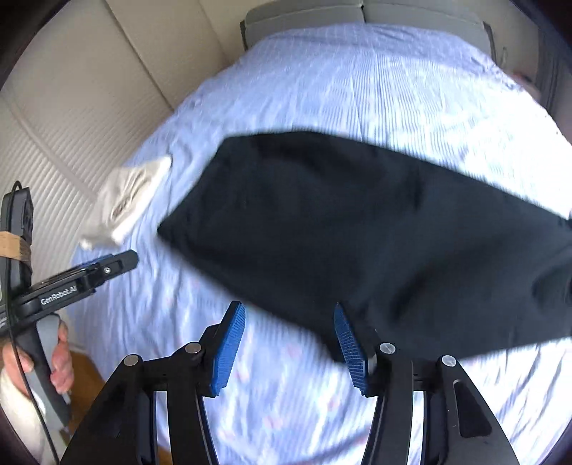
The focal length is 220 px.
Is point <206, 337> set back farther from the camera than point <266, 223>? no
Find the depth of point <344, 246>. approximately 23.2 centimetres
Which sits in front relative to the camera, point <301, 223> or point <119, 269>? point <119, 269>
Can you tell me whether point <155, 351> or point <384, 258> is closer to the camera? point <384, 258>
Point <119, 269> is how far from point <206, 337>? approximately 15.4 centimetres
